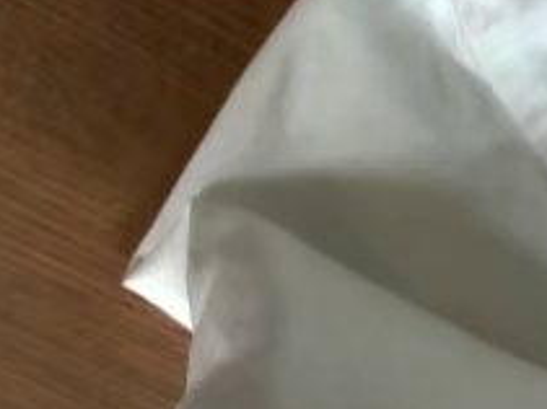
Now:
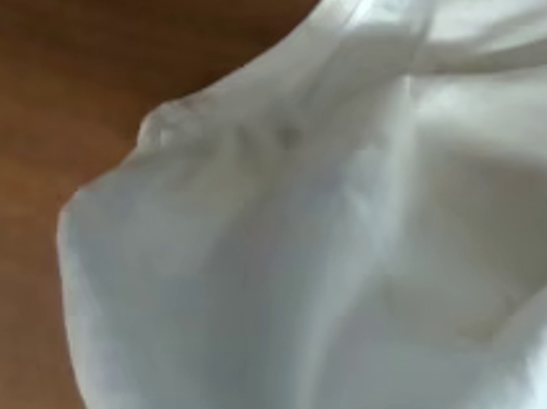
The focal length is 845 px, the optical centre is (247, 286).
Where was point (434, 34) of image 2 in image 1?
out of view
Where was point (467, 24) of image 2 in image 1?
out of view
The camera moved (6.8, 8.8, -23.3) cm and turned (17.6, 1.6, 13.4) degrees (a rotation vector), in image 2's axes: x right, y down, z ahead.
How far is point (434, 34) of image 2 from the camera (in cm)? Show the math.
Same point in image 1: out of view, so can't triangulate
Estimated depth ≈ 38.7 cm
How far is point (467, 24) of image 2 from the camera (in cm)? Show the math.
Same point in image 1: out of view, so can't triangulate
Estimated depth ≈ 38.8 cm
